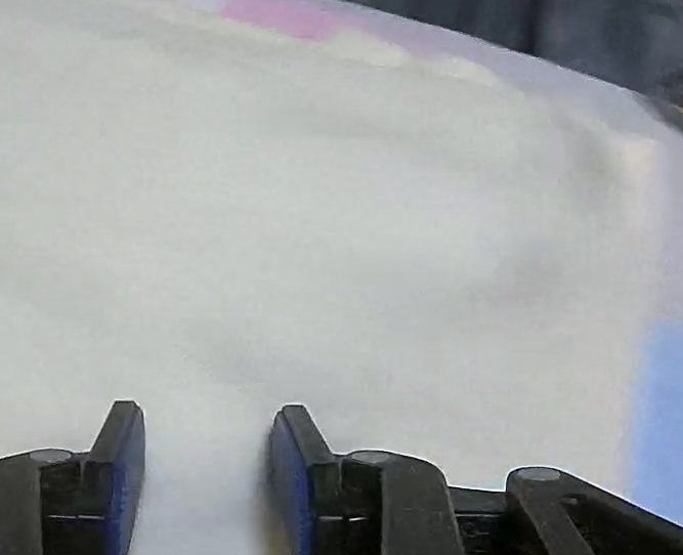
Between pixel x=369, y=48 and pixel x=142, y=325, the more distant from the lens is pixel x=369, y=48.
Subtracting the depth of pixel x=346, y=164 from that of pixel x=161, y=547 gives -10 cm.
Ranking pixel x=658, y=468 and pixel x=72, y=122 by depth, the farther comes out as pixel x=72, y=122.
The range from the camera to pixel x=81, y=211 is 18 cm.
